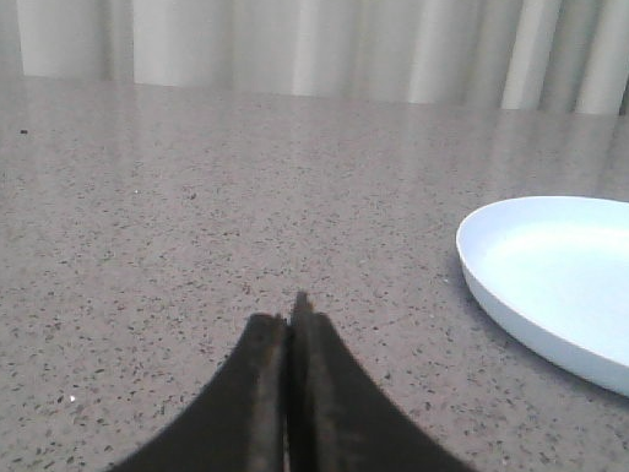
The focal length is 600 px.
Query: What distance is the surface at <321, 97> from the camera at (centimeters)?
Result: ~69.4cm.
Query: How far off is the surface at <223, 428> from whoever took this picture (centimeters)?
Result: ~7.6cm.
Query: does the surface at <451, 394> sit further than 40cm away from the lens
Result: No.
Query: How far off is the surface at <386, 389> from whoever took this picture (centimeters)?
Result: ~23.7cm.
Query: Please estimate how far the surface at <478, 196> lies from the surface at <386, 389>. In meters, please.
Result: ~0.236m.
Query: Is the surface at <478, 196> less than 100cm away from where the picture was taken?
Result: Yes.
